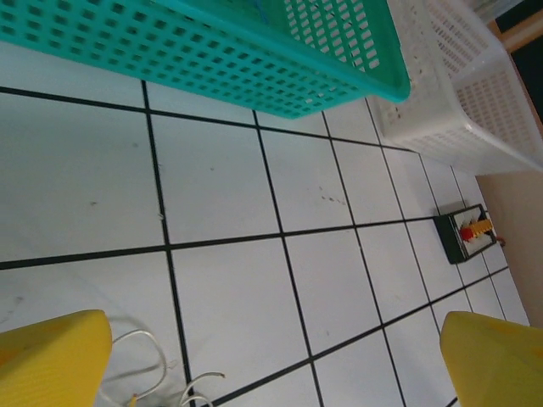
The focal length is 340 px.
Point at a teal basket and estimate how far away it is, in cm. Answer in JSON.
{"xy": [334, 59], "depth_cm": 21.1}
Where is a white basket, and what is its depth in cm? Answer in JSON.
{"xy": [467, 118], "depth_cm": 34.3}
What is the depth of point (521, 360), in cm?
6.7
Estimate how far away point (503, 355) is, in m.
0.07
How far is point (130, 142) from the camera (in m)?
0.23
